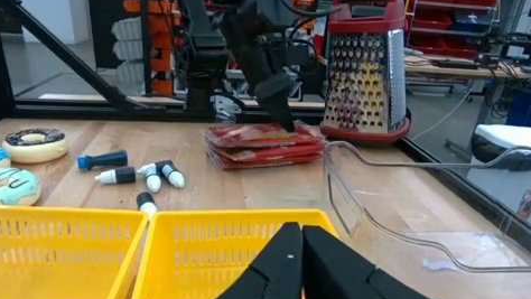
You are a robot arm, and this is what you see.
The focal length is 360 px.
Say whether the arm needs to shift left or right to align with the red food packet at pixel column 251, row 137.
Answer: Should be left.
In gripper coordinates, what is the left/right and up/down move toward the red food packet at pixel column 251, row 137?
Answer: Move the gripper 1.2 in to the left and 3.2 in down.
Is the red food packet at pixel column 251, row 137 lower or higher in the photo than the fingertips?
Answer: The red food packet at pixel column 251, row 137 is higher in the photo.
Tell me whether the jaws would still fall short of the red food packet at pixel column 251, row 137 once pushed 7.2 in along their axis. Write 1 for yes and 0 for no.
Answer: 1
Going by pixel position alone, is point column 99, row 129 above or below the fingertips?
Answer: Point column 99, row 129 appears above the fingertips in the photo.
